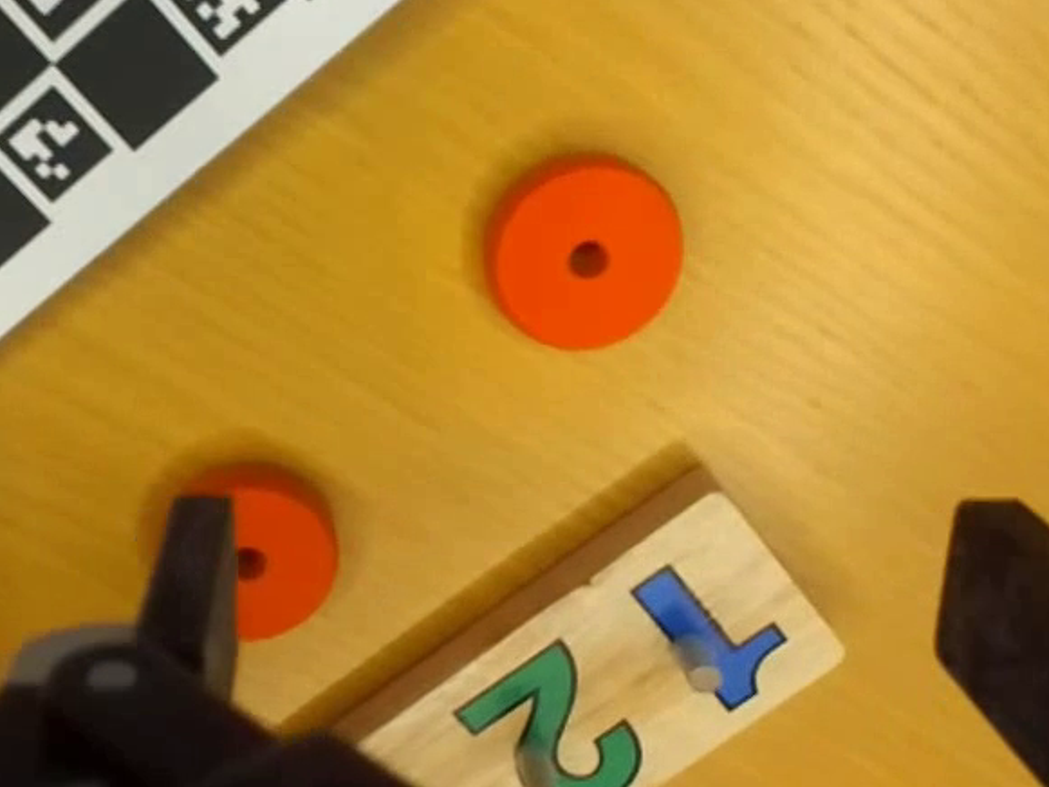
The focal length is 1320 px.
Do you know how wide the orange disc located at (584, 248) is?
Roughly 36 millimeters.

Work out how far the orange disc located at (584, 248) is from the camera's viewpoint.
Roughly 252 millimeters.

